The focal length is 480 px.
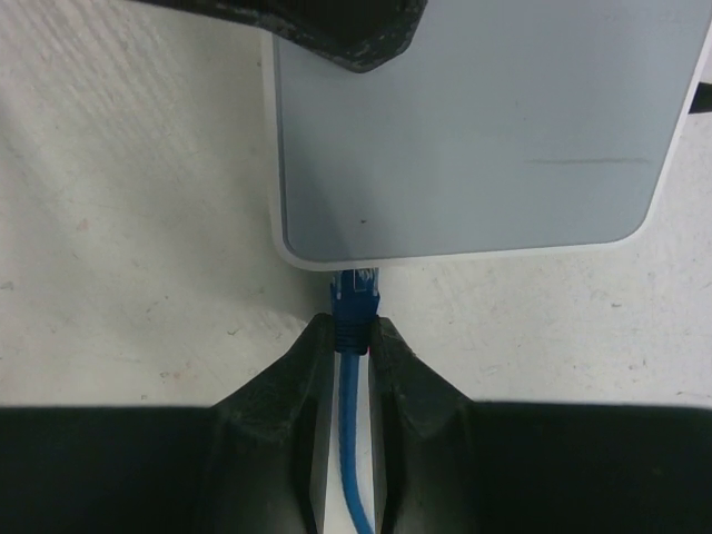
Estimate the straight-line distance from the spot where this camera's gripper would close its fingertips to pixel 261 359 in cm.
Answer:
3.2

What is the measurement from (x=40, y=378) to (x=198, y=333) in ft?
0.159

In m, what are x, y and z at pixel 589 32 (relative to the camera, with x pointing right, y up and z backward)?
(0.050, 0.050, -0.102)

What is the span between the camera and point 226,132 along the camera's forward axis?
0.120 meters

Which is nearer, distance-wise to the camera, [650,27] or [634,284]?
[650,27]

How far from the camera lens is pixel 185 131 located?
0.387ft

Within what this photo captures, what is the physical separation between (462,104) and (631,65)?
0.040 metres

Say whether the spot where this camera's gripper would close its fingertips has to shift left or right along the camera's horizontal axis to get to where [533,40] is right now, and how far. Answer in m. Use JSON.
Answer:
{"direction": "right", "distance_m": 0.039}

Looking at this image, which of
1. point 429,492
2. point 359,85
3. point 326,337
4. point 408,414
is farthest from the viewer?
point 326,337

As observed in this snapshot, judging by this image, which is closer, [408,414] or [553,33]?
[408,414]

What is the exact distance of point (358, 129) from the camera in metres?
0.104

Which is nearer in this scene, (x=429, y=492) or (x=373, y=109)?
(x=429, y=492)

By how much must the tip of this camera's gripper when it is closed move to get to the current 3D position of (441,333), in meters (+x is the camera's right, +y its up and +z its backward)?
(0.031, -0.005, -0.016)

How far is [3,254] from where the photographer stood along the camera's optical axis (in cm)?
12.3

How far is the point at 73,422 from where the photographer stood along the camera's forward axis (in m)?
0.033

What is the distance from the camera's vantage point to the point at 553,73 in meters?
0.104

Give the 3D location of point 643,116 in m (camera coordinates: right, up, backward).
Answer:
(0.068, 0.036, -0.113)

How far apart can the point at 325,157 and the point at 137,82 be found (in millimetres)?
48

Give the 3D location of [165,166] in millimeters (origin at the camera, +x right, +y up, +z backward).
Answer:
(-48, 25, -121)

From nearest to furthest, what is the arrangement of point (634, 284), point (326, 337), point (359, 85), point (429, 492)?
point (429, 492) < point (359, 85) < point (326, 337) < point (634, 284)

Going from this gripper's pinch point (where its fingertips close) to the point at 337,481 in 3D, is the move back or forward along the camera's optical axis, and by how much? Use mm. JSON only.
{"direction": "forward", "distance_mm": 43}

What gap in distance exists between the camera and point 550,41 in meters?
0.101

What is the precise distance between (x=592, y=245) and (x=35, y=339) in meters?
0.158

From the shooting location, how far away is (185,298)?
0.140 m

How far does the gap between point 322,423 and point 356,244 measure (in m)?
0.043

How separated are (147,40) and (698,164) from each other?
0.164 metres

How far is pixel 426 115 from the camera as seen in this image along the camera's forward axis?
0.343 feet
